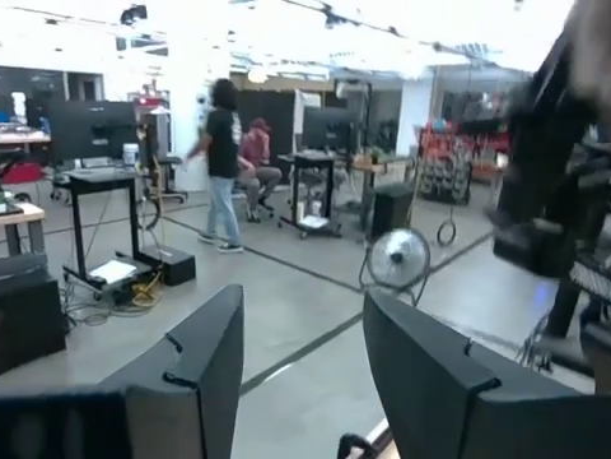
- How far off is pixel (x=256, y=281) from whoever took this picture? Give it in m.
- 3.389 m
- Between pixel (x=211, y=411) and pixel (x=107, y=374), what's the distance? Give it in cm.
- 258.3 cm
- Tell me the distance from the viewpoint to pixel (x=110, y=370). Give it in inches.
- 89.8 in
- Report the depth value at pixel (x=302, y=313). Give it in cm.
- 296.2 cm
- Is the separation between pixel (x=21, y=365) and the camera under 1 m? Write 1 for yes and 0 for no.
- 0
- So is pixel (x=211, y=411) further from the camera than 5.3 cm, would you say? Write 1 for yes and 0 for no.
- 1
